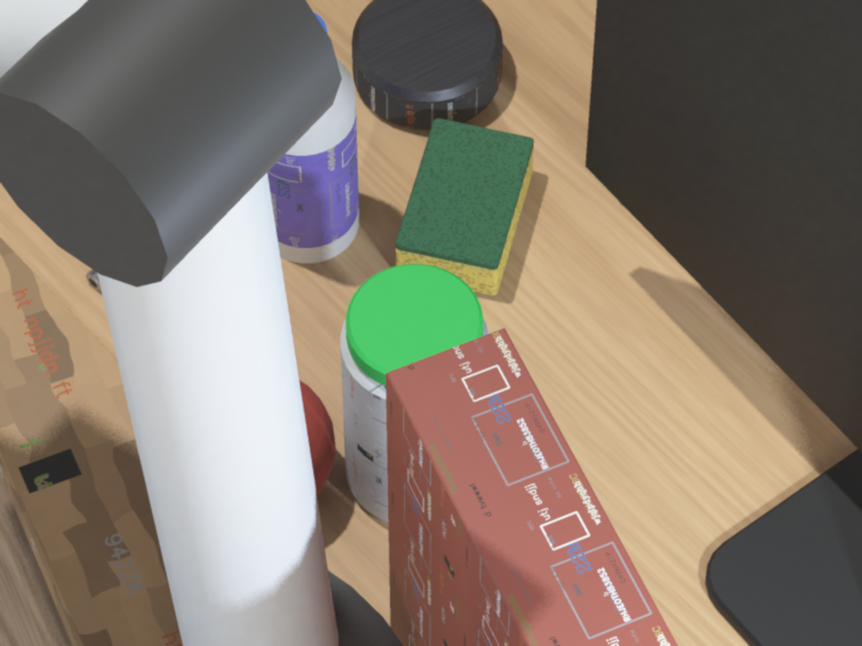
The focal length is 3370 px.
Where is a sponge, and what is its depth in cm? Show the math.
Position in the image: (466, 202)
Edges: (413, 188), (518, 219)
Apparent span = sqrt((518 - 413)^2 + (219 - 188)^2) = 109 px
Physical span ≈ 6.0 cm
Distance = focal length * physical span / apparent span = 3370 * 6.0 / 109 = 185.5 cm
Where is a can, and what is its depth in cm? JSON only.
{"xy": [427, 60], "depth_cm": 188.2}
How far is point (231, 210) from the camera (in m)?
1.247
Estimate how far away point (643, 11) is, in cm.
162.3
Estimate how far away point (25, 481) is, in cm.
177.6
